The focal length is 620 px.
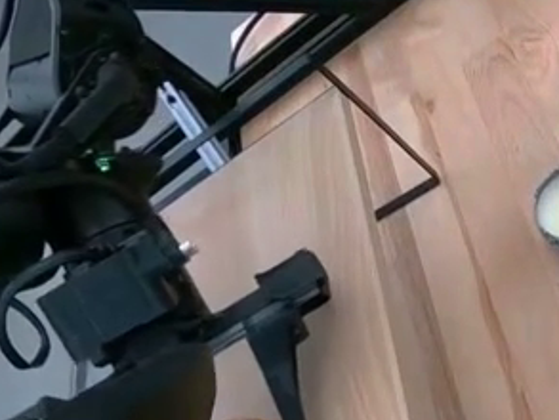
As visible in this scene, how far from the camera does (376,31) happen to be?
2.251ft

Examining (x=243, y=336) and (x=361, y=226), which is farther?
(x=361, y=226)

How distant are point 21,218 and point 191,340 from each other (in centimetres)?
10.0

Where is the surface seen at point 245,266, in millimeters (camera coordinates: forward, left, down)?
(429, 22, 39)

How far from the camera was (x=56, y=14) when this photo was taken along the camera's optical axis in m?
0.332

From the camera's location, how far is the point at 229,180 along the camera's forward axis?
1.596 feet

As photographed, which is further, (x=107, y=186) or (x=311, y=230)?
(x=311, y=230)

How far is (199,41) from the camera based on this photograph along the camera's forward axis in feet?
8.250

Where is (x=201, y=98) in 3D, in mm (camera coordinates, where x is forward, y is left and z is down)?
(751, 87, -128)

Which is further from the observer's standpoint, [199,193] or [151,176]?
[199,193]

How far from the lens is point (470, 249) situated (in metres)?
0.480

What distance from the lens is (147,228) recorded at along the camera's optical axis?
0.342 metres

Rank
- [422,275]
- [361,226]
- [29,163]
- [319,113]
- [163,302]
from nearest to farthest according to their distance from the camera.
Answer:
[163,302] → [29,163] → [361,226] → [319,113] → [422,275]

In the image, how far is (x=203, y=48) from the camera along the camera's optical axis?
2.467 meters

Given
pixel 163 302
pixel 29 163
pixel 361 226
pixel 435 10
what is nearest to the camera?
pixel 163 302

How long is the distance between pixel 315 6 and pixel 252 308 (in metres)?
0.439

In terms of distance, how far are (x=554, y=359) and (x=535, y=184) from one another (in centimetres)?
14.1

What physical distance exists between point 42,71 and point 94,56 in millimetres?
26

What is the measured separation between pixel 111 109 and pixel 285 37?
0.466m

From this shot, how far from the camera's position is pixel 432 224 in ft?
1.702

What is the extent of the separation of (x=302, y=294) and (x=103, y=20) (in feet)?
0.578

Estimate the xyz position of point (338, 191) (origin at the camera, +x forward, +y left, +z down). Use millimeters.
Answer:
(394, -39, -11)

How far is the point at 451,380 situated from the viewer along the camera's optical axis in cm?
44.3
